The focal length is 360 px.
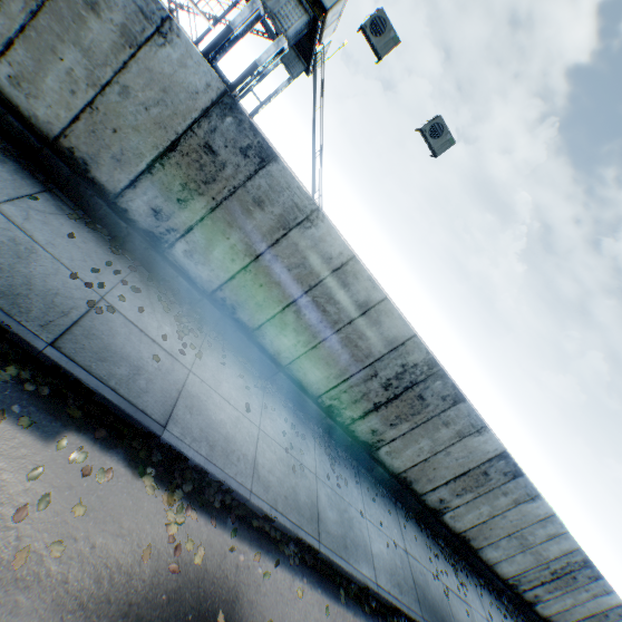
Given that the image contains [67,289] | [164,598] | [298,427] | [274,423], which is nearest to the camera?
[164,598]

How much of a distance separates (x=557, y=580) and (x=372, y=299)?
13.9 meters

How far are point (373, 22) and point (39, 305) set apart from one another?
878 centimetres

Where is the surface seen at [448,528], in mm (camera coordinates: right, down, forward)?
(4399, 6905, 11602)

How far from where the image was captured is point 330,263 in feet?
23.7

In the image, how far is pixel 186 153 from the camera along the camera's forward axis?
243 inches

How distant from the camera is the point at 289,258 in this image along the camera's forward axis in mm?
7153

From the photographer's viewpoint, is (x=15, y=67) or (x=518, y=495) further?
(x=518, y=495)

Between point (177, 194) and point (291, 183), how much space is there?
2094 millimetres

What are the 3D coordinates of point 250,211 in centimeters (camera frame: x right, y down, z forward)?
(-114, -190, 669)

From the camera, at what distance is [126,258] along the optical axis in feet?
22.5

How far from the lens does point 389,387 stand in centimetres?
881

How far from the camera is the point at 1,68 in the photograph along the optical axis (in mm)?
5544

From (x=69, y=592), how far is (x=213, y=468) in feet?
7.30

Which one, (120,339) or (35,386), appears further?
(120,339)

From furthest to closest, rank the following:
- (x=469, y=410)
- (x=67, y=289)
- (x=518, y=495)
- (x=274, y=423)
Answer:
(x=518, y=495) > (x=469, y=410) > (x=274, y=423) > (x=67, y=289)

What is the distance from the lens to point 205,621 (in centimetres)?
450

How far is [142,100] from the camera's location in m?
5.79

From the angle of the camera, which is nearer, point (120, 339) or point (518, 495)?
point (120, 339)

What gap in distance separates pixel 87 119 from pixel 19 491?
5.50 metres

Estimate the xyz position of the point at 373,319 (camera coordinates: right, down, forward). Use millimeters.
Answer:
(1405, 169, 7884)

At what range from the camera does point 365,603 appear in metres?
7.16

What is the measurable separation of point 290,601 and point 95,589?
3.14 m
